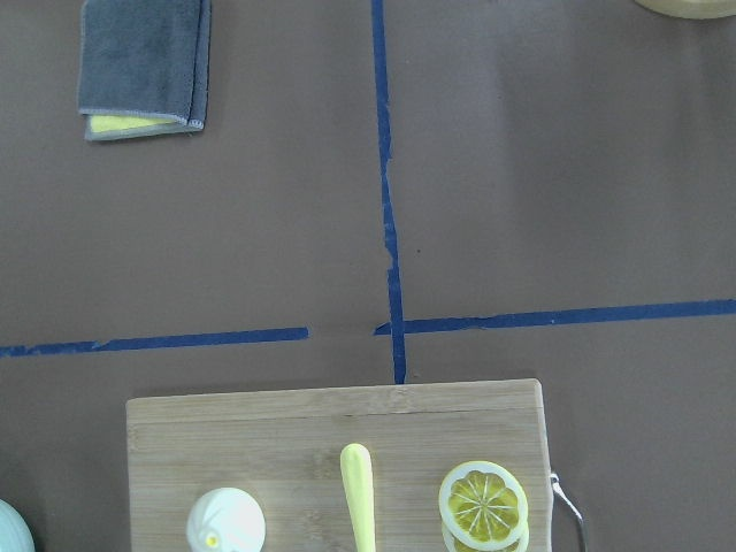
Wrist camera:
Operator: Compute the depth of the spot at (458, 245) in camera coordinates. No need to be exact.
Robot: About 40cm.
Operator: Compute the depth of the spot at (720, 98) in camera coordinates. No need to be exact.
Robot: About 36cm.
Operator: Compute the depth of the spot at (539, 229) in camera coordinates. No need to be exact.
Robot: About 39cm.
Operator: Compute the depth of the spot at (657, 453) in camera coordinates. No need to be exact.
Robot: About 36cm.
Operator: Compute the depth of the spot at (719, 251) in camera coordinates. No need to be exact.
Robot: About 36cm.
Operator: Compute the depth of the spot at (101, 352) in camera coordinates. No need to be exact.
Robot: About 47cm.
